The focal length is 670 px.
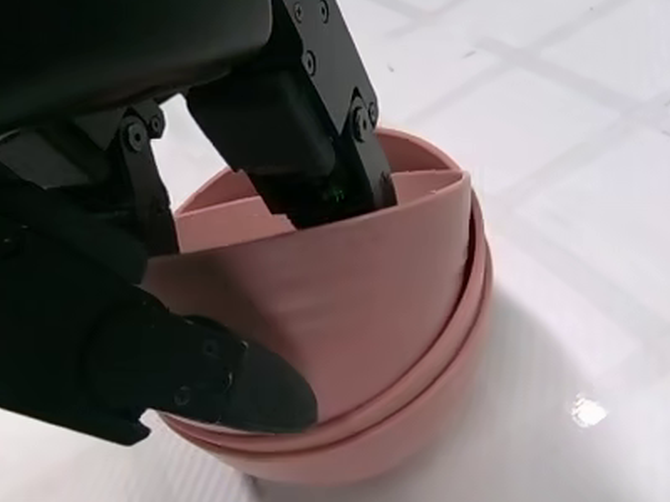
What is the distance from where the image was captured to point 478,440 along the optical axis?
230 mm

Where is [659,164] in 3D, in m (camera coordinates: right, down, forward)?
(0.139, -0.037, 0.294)

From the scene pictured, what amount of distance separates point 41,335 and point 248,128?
0.191 ft

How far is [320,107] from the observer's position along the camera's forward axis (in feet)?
0.413

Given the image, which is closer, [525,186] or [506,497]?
[506,497]

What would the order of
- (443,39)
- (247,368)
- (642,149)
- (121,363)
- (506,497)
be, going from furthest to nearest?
(443,39) → (642,149) → (506,497) → (247,368) → (121,363)

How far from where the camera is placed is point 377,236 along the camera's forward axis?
0.464 ft

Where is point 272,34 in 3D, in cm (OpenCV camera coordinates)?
(-1.1, -3.8, 11.5)

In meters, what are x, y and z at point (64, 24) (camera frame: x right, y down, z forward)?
(-0.028, -0.024, 0.066)

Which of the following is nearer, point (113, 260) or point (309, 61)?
point (113, 260)

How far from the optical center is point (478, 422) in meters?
0.235

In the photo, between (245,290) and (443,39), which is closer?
(245,290)

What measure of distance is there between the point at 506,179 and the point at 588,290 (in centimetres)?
7.5

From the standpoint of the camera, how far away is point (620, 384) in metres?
0.229

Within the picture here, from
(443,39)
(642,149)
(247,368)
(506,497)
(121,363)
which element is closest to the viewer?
(121,363)

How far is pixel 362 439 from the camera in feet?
0.584

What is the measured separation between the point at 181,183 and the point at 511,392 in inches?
9.33

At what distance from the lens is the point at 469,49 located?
0.406 meters

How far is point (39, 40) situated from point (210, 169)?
33.6cm

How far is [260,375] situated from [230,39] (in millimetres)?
60

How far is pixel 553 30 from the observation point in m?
0.394

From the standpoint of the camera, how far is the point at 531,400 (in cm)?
23.5

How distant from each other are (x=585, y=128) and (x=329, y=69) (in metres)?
0.231
